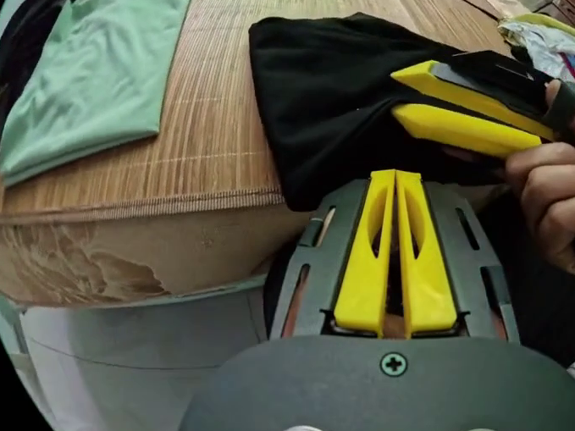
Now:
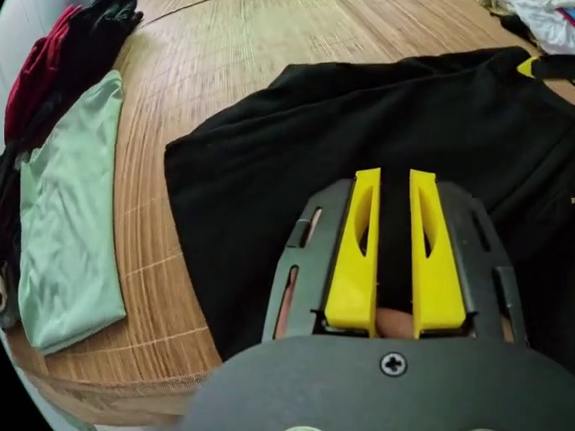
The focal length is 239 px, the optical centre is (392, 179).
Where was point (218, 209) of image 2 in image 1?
[299, 67]
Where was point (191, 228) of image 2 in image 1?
[271, 72]
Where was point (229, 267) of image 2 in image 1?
[298, 103]
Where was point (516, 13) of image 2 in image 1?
[526, 46]
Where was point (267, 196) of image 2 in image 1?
[338, 73]
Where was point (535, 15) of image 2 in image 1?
[540, 52]
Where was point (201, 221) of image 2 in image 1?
[281, 70]
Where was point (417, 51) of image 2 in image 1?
[443, 43]
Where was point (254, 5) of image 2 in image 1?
out of view
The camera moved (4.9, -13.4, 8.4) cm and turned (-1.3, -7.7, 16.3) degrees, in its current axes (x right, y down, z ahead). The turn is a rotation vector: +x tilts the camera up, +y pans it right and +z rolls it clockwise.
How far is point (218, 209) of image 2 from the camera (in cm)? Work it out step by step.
Same point in image 1: (299, 67)
Lens distortion: too large to triangulate
Depth by eye ≈ 18.4 cm
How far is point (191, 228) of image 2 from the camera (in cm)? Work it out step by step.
Same point in image 1: (271, 72)
Lens distortion: too large to triangulate
Depth by eye ≈ 17.2 cm
